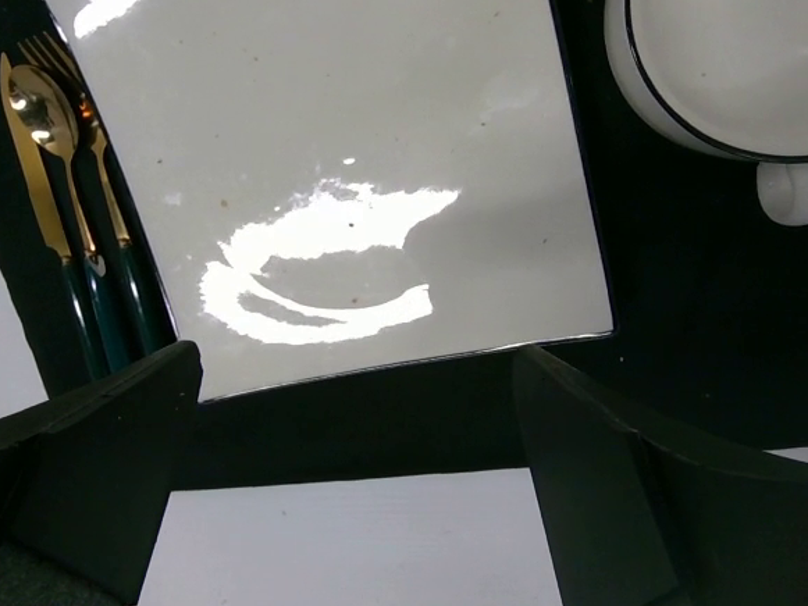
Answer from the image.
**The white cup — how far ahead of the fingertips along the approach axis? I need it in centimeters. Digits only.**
11

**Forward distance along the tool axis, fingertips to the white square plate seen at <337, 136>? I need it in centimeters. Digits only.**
13

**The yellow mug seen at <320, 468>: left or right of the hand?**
no yellow mug in this image

